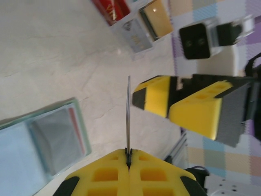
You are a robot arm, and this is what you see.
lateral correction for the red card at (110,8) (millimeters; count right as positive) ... -36
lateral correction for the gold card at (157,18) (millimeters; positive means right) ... +67
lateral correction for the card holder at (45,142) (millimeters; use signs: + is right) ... -117
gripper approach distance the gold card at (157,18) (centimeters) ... 34.0
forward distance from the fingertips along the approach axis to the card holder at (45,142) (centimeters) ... 10.5
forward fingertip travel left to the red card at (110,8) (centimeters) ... 29.6
